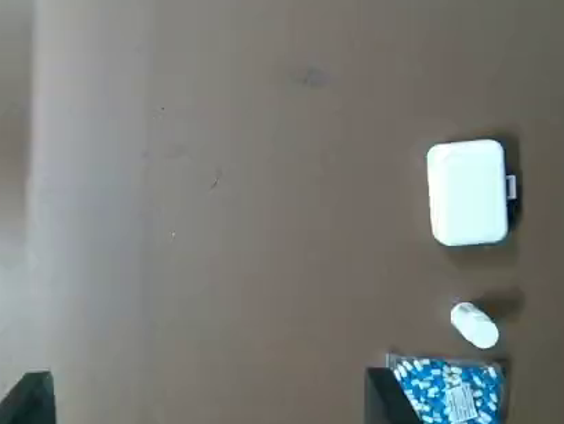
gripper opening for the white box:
77 millimetres
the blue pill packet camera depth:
600 millimetres
